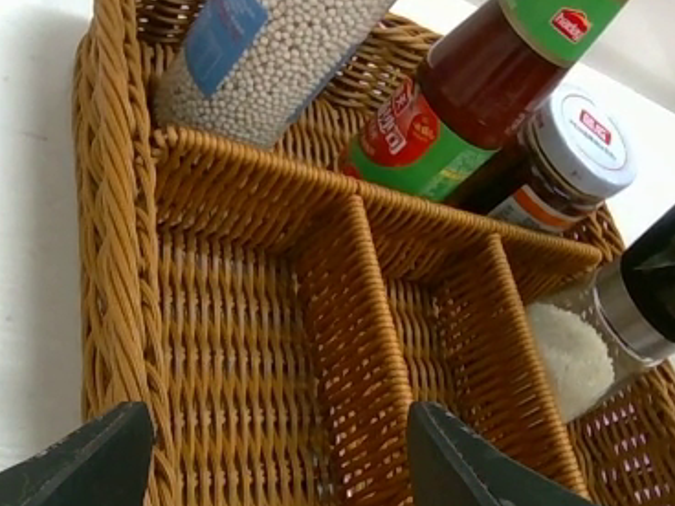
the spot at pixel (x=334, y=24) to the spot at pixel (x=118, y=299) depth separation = 6.0 cm
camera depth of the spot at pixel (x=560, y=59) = 29.3 cm
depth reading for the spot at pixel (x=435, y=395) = 34.3 cm
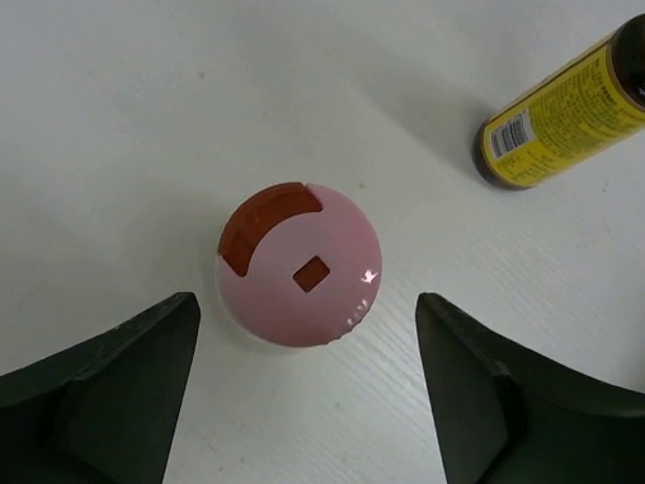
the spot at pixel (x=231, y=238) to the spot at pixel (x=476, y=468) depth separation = 3.9 cm
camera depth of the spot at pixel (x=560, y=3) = 29.9 cm
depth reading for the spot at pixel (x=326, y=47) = 26.7 cm
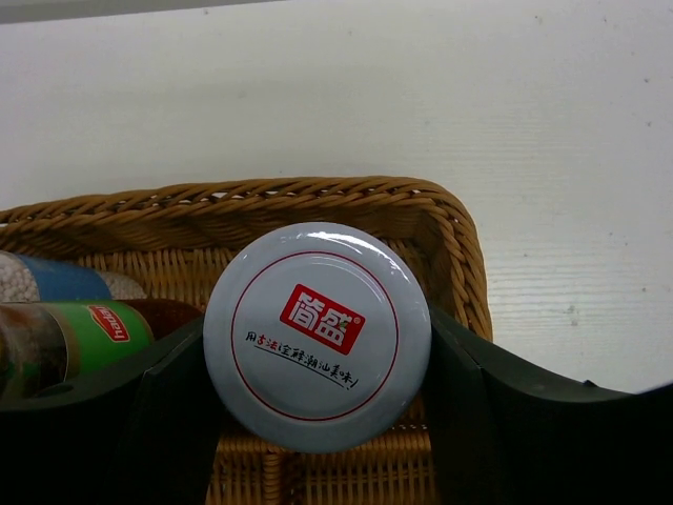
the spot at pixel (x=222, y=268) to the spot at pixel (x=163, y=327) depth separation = 12.8 cm
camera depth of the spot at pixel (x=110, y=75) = 32.1 cm
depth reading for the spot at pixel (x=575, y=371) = 24.0 cm
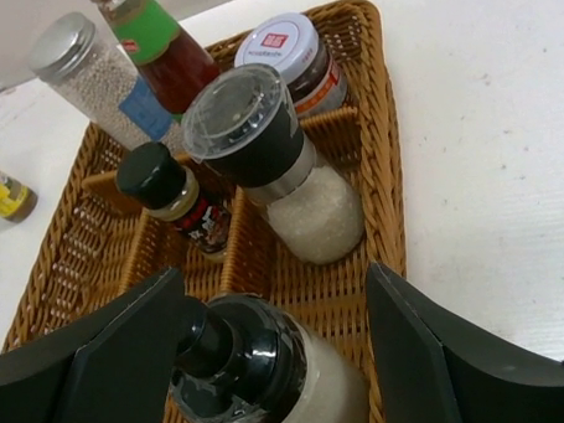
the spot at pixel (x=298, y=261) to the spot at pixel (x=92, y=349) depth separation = 26.3 cm
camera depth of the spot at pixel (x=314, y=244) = 31.2 cm
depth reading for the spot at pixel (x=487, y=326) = 27.3 cm
